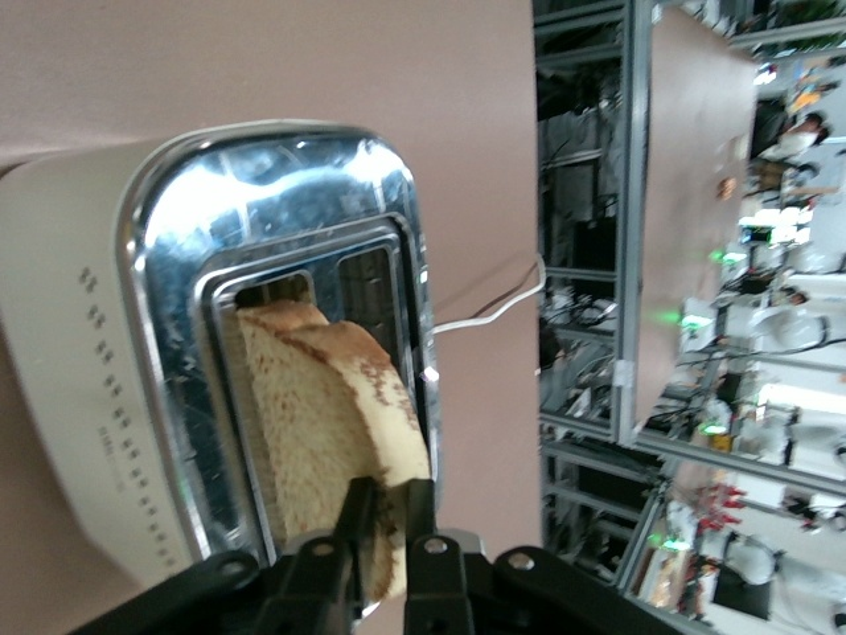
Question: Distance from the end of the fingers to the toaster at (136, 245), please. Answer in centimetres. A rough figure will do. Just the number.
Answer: 11

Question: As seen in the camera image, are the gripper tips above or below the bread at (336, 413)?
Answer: below

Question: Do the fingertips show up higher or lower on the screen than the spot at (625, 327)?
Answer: lower

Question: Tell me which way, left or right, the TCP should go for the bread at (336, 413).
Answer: left

